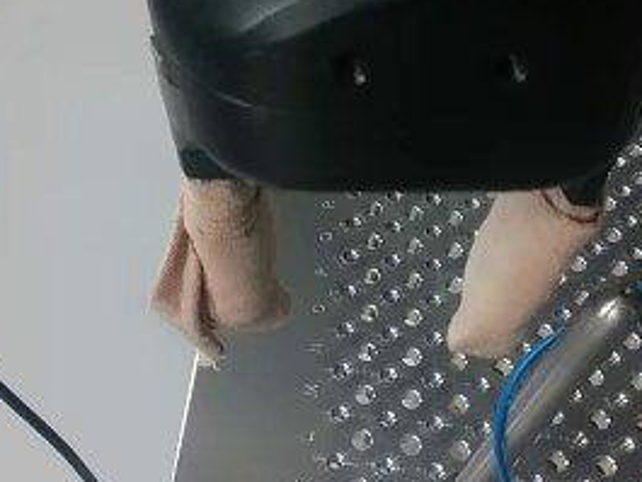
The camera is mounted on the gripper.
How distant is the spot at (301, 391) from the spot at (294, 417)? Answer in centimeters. Around 1.2 cm.
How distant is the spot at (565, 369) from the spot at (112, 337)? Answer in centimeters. Around 20.7 cm.
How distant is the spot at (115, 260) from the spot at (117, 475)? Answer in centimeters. Around 10.1 cm.
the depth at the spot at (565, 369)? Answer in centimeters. Maybe 18.1 cm.
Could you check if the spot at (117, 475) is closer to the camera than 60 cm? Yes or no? Yes.
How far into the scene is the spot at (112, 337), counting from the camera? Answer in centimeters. I'd say 32.2 cm.
